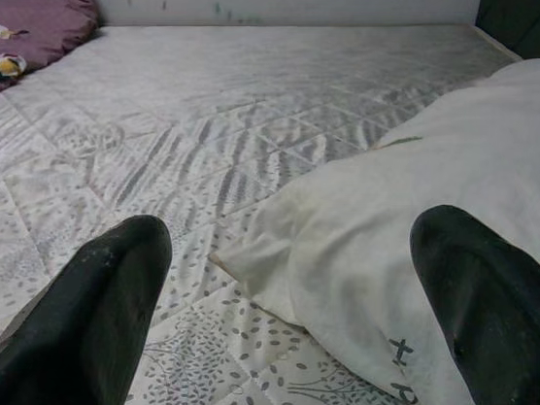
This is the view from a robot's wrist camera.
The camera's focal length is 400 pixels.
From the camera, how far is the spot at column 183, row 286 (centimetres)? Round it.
42 centimeters
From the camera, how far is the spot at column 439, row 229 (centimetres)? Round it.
9 centimeters
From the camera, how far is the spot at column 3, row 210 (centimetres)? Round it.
54 centimeters
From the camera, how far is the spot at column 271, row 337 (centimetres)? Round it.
36 centimeters
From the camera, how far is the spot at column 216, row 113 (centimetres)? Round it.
78 centimeters
